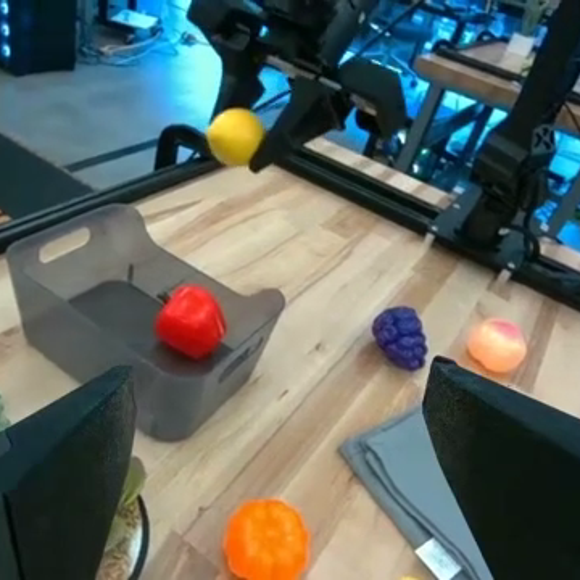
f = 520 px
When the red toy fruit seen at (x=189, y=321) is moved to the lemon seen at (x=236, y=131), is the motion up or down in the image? up
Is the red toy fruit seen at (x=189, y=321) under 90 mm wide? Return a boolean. True
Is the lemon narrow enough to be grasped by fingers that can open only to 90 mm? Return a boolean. True
